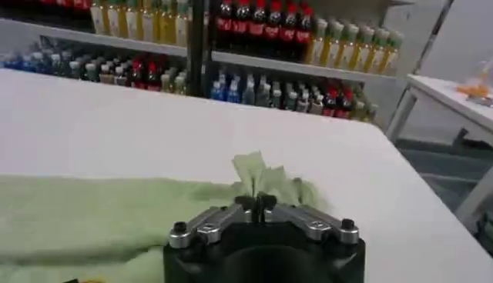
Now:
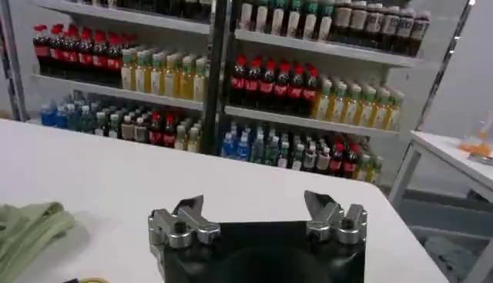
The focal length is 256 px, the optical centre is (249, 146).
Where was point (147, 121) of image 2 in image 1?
[127, 70]
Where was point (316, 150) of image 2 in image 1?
[309, 98]
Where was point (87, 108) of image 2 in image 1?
[58, 57]
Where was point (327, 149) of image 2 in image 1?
[321, 97]
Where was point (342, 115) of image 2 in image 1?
[337, 60]
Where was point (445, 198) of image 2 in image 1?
[432, 146]
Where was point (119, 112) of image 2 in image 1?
[95, 61]
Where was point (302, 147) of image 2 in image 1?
[294, 95]
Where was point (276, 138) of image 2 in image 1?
[268, 86]
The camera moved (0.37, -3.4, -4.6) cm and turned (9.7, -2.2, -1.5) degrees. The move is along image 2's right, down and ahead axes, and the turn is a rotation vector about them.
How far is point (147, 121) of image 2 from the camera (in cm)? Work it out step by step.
Match in image 1: (127, 70)
Lens distortion: small
Corrected for the turn = (127, 70) rotated by (-9.7, 2.2, 1.5) degrees = (144, 113)
Disparity in y = 113 − 121 = -8 px, too small to triangulate
Depth ≈ 136.6 cm
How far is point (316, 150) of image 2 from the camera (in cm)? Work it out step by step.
Match in image 1: (309, 98)
Lens distortion: small
Corrected for the turn = (309, 98) rotated by (-9.7, 2.2, 1.5) degrees = (319, 143)
Disparity in y = 143 − 150 = -7 px, too small to triangulate
Depth ≈ 135.9 cm
